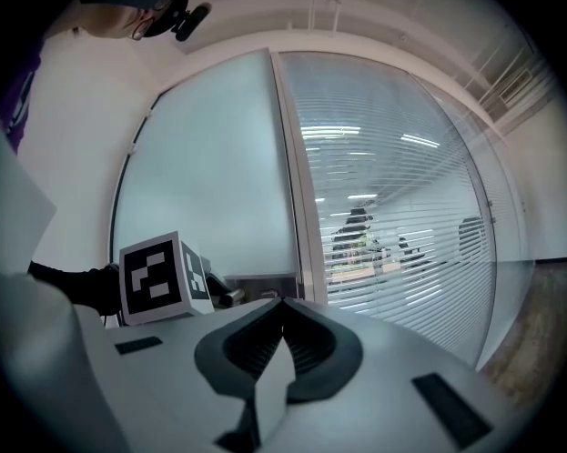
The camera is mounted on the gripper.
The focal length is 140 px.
### Is the spot at 342,176 at a shallower depth than the spot at 176,165?
yes

### What's the depth to the spot at 201,187?
40.2 cm

### Determine whether the spot at 217,116 or the spot at 283,166 is closer to the camera.
the spot at 283,166

### I'd like the distance from the camera to the spot at 258,217.
36.7 cm

